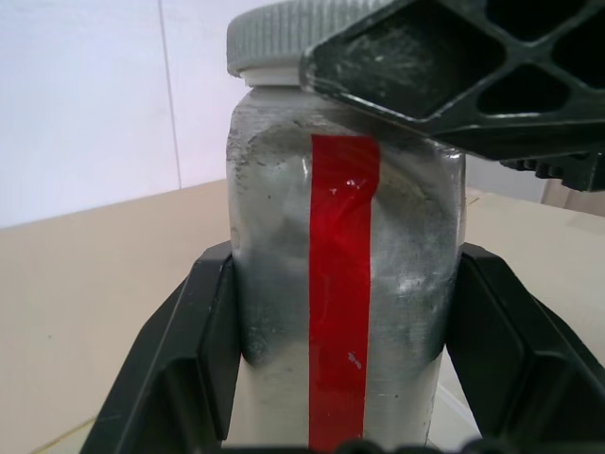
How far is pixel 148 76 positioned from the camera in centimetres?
53.4

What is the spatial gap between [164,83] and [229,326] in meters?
0.56

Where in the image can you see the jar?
(340, 283)

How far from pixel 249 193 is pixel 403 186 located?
1.10 inches

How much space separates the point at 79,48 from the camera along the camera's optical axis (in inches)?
18.47

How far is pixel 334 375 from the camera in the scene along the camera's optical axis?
7.6cm

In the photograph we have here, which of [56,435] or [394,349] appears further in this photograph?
[56,435]

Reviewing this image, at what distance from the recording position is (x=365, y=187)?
2.53 inches

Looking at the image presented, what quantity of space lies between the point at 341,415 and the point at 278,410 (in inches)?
0.57

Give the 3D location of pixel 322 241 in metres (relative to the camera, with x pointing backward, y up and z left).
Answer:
(-0.068, -0.002, -0.004)

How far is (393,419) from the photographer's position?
0.267ft

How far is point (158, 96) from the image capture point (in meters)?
0.55

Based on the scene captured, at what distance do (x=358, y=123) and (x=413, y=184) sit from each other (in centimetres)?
1.4

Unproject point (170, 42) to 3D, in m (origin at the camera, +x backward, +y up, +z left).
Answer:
(-0.539, 0.272, 0.192)

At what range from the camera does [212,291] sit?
0.233 feet

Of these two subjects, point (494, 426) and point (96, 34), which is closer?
point (494, 426)

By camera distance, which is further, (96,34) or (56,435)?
(96,34)

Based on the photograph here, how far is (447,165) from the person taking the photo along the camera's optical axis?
0.218 feet
